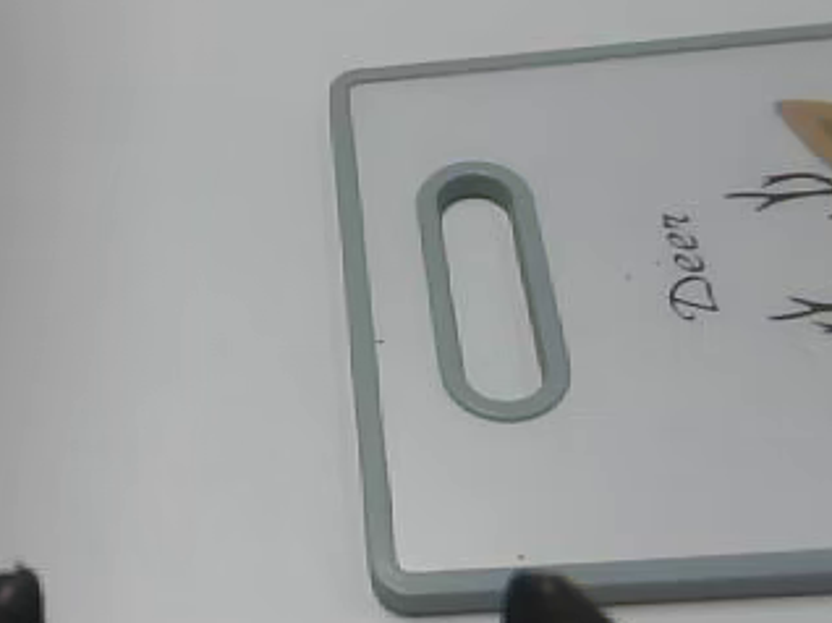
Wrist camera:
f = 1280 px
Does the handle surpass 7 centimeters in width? No
